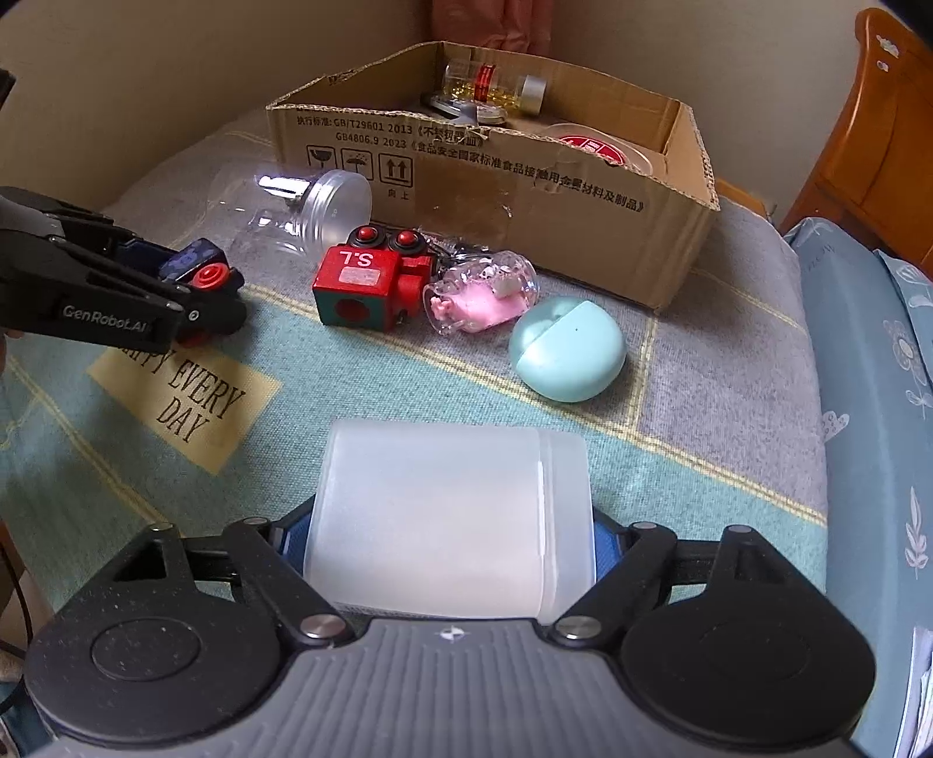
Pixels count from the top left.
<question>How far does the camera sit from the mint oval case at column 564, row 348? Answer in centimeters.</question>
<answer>18 cm</answer>
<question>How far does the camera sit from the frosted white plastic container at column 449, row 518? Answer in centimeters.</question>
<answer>10 cm</answer>
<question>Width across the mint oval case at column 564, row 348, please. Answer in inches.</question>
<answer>2 in</answer>
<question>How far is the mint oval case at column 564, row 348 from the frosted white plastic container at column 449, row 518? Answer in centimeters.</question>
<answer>10 cm</answer>
